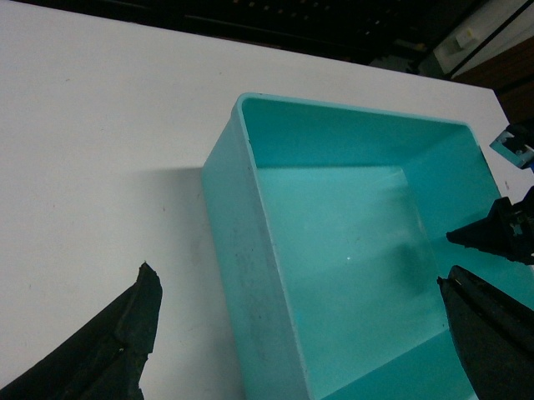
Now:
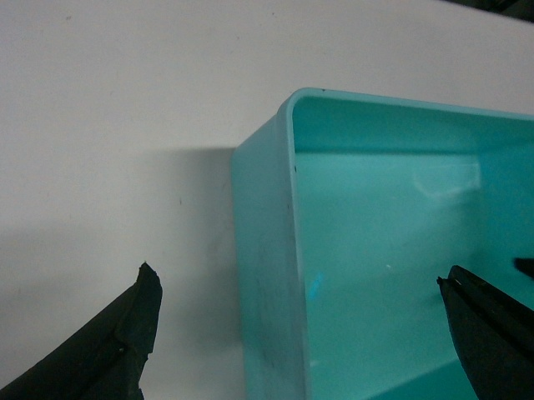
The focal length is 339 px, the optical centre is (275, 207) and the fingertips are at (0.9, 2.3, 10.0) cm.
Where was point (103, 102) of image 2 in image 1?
[93, 136]
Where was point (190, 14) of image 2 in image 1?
[158, 75]
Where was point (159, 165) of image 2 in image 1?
[143, 181]
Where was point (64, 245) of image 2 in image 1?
[68, 246]
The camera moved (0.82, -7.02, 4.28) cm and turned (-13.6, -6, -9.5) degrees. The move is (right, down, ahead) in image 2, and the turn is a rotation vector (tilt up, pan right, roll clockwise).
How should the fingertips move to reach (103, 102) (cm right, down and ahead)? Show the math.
Match in image 1: (93, 136)
Lens distortion: small
Without the rotation = (93, 136) rotated by (13.6, 6, 9.5) degrees = (144, 24)
Shift in y = 24 − 102 = -78 px
Pixels from centre = 24 − 207 = -183 px
Depth = (focal length × move down − pixels from centre × move ahead) ÷ shift = (339 × (-7.02) − (-183) × 4.28) ÷ (-78) = (-2379.78 − (-783.24)) ÷ (-78) = -1596.54 ÷ (-78) = 20.5 cm
Right of the camera = (x − centre x) × depth ÷ focal length = (103 − 275) × 20.5 ÷ 339 = -10.4 cm
Down from the camera = (y − centre y) × depth ÷ focal length = (102 − 207) × 20.5 ÷ 339 = -6.3 cm
From the fingertips = (right, down, depth) − fingertips = (-10.4, -6.3, 20.5) − (0.9, 2.3, 10.0) = (-11.3, -8.6, 10.5) cm
If I closed now, would that point be between the fingertips? no
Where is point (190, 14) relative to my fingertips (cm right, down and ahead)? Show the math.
Match in image 1: (158, 75)
Lens distortion: small
Without the rotation = (158, 75) rotated by (13.6, 6, 9.5) degrees = (216, -41)
Shift in y = -41 − 14 = -55 px
Pixels from centre = -41 − 207 = -248 px
Depth = (focal length × move down − pixels from centre × move ahead) ÷ shift = (339 × (-7.02) − (-248) × 4.28) ÷ (-55) = (-2379.78 − (-1061.44)) ÷ (-55) = -1318.34 ÷ (-55) = 24.0 cm
Right of the camera ≈ -6.0 cm
Down from the camera ≈ -13.9 cm
From the fingertips = (right, down, depth) − fingertips = (-6.0, -13.9, 24.0) − (0.9, 2.3, 10.0) = (-6.9, -16.2, 14.0) cm
If I closed now, would that point be between the fingertips? no
